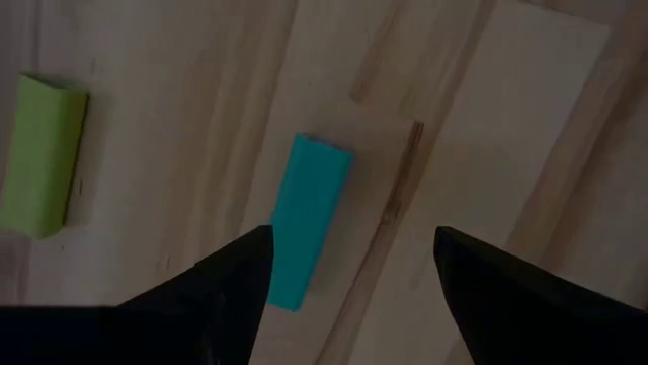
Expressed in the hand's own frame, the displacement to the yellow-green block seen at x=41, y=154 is 13.9 cm left, 1.8 cm up and 4.5 cm forward.
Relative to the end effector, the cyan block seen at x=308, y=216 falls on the left.
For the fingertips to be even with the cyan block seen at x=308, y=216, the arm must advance 2.5 cm.
